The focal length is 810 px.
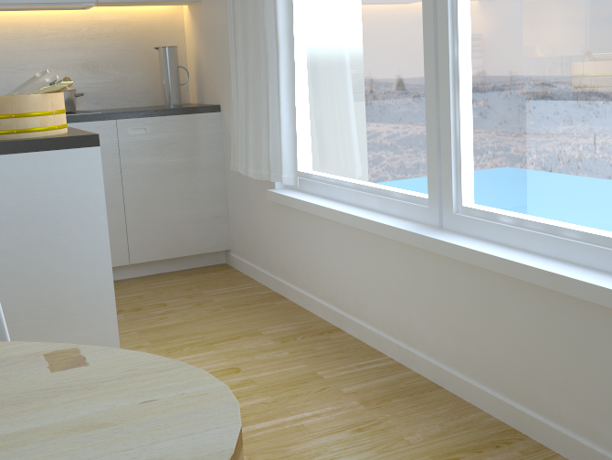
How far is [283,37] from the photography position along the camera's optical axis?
3556 millimetres

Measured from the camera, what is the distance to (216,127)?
15.2ft

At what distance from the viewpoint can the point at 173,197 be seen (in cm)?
460

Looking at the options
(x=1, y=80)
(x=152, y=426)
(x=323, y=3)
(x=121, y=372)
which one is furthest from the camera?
(x=1, y=80)

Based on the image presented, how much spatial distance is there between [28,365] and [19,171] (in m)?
1.51

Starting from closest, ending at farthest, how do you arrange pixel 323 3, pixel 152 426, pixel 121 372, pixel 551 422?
pixel 152 426
pixel 121 372
pixel 551 422
pixel 323 3

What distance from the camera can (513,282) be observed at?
241cm

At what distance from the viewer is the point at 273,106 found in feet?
12.0

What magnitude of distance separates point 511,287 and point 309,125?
5.38ft

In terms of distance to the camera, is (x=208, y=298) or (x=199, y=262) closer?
(x=208, y=298)

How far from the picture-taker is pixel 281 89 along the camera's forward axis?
141 inches

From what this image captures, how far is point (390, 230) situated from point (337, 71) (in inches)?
34.4

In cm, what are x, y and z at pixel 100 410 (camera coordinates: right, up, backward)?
(-25, -22, -98)

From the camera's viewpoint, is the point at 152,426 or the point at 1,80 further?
the point at 1,80

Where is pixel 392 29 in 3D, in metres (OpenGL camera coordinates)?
(0.32, 0.75, -3.02)

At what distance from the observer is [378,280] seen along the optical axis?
3.18 metres

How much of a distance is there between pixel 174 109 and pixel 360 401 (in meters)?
2.35

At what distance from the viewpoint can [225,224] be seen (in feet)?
15.6

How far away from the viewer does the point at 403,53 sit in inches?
117

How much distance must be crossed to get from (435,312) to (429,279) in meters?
0.12

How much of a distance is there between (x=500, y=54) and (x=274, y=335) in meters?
1.61

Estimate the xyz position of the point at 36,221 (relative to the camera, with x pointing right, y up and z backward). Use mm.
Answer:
(-852, 27, -2571)
